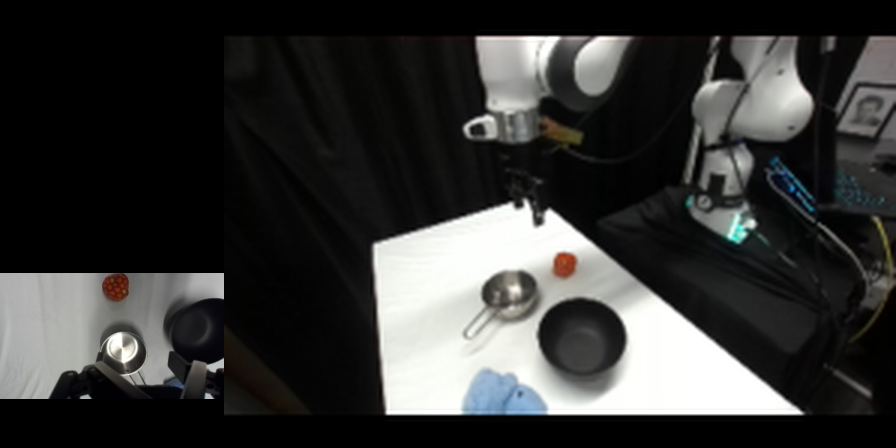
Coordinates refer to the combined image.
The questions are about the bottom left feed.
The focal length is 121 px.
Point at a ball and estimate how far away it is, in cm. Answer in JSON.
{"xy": [115, 286], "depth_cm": 28.7}
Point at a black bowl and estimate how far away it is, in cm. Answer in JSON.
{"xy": [197, 331], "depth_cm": 35.8}
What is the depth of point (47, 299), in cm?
34.2
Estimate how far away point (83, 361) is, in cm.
39.3
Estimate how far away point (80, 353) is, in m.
0.39
